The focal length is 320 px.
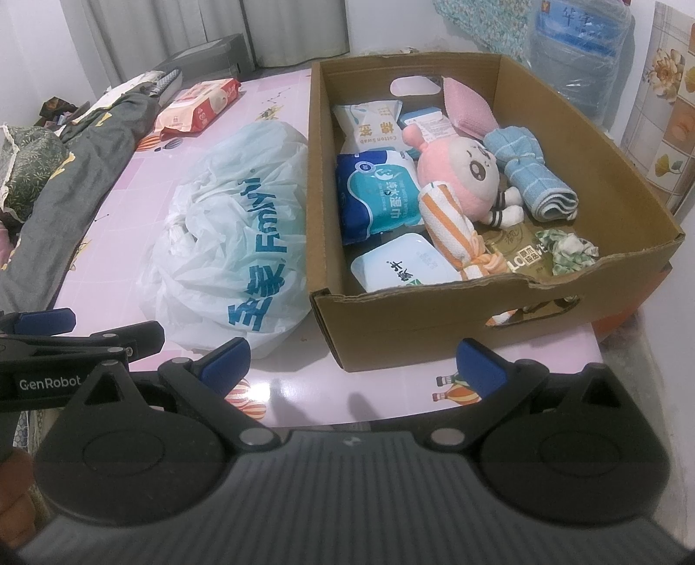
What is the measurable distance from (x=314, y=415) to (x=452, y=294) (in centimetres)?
14.7

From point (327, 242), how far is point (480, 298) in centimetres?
8.5

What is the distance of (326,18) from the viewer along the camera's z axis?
5.901 feet

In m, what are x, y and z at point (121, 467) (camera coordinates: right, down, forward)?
(-0.042, 0.036, 0.039)

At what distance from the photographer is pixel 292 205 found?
22.8 cm

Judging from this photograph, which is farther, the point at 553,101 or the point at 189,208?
the point at 553,101

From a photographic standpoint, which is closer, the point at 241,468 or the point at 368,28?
the point at 241,468

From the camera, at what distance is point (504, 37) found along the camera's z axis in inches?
39.74

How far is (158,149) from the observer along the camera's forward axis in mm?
498

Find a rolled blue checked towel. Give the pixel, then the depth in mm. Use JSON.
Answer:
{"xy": [532, 176], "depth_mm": 260}

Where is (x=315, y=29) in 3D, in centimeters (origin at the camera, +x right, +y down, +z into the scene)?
(-27.8, -171.3, 186.8)

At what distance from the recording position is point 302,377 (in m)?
0.25

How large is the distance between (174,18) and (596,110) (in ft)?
9.05

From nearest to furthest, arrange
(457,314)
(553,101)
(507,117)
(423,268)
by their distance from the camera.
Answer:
(457,314)
(423,268)
(553,101)
(507,117)

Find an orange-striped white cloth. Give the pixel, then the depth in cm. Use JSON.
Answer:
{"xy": [452, 228], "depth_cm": 21.2}

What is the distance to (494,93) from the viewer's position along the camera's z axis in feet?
1.25

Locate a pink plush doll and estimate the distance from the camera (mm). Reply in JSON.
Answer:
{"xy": [461, 174], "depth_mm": 231}

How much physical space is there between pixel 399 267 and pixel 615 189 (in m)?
0.21

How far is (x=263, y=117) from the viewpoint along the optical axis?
0.51 metres

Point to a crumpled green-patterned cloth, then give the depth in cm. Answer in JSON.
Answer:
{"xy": [567, 250], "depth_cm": 22.9}

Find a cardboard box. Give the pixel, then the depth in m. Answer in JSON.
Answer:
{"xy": [417, 322], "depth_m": 0.174}

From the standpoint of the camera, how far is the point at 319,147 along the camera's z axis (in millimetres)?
215
